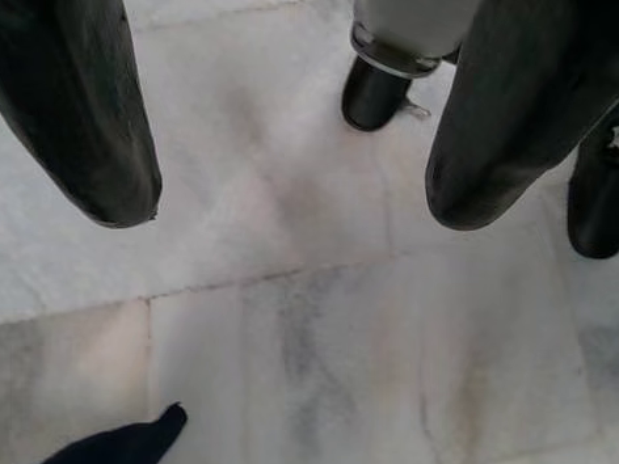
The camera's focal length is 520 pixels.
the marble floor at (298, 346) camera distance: 23.9 inches
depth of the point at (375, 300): 24.1 inches
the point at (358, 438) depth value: 23.8 inches
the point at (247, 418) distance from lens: 23.7 inches
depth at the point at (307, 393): 23.8 inches
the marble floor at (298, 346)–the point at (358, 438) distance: 5.1 inches
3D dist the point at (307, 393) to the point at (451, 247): 9.5 inches
